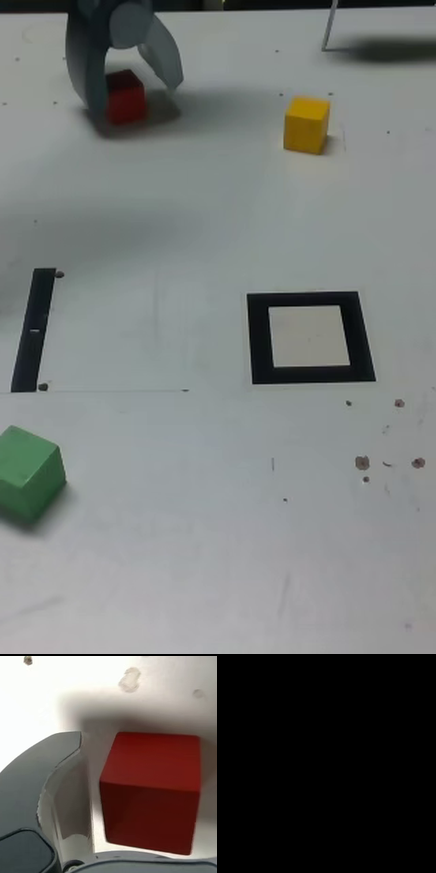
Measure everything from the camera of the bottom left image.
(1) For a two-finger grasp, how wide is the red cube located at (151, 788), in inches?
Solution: 1.5 inches
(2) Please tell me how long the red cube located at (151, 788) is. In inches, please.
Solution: 2.1 inches
